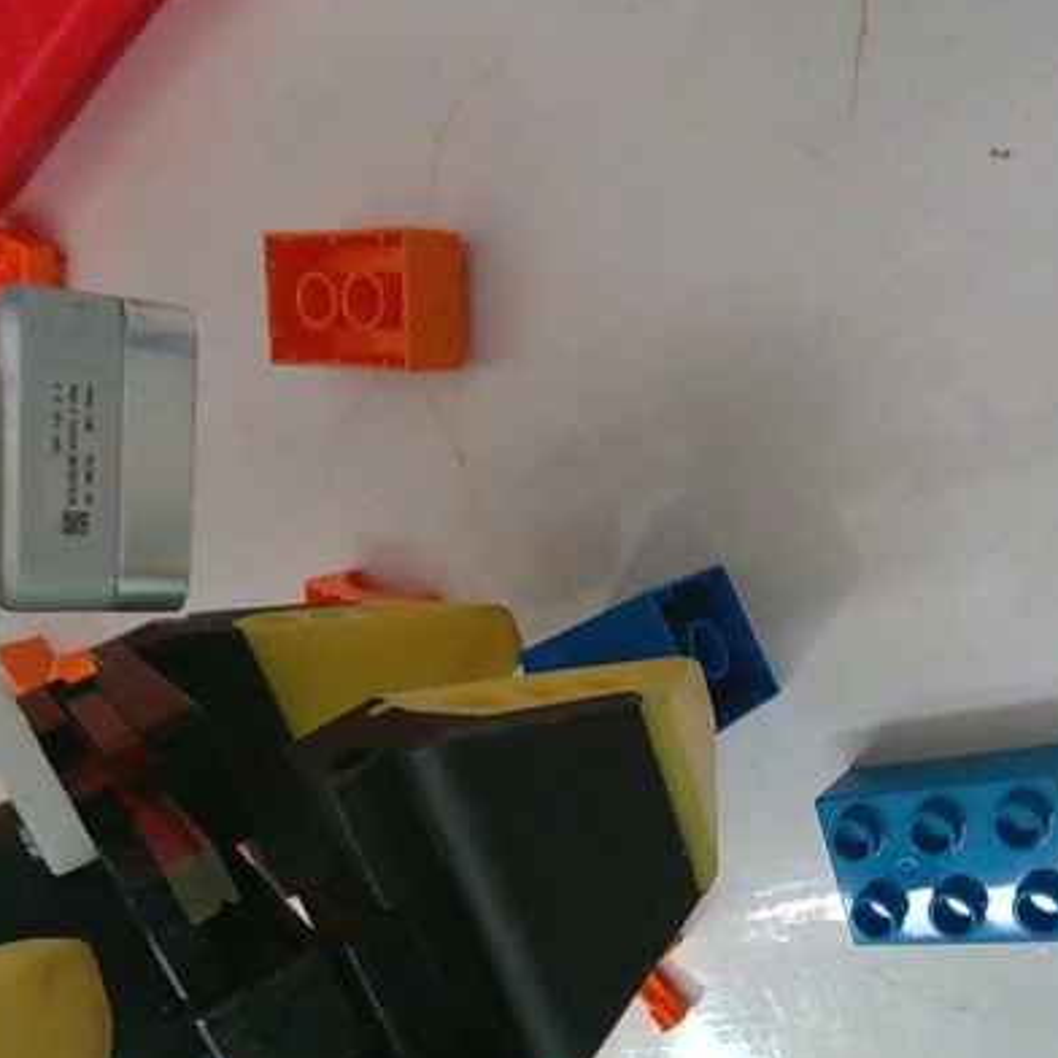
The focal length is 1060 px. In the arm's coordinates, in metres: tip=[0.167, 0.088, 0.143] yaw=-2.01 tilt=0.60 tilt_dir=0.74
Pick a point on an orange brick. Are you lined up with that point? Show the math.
Orange brick: pixel (371, 300)
Spot straight below the gripper: (1001, 649)
Offset right in the picture ≈ -0.145 m
Offset up in the picture ≈ 0.067 m
Picture right, in the arm's axes = (cos(yaw), sin(yaw)) = (cos(-2.01), sin(-2.01)) = (-0.425, -0.905)
Picture up, in the arm's axes = (-sin(yaw), cos(yaw)) = (0.905, -0.425)
Move = offset right · picture right + offset up · picture up = -0.145 · (-0.425, -0.905) + 0.067 · (0.905, -0.425) = (0.122, 0.103) m
Target = tip + move = (0.167, 0.088) + (0.122, 0.103) = (0.289, 0.191) m
Length of the move = √(0.122² + 0.103²) = 0.160 m
Lined up (within 0.02 m)? 0.160 ≥ 0.02, so no
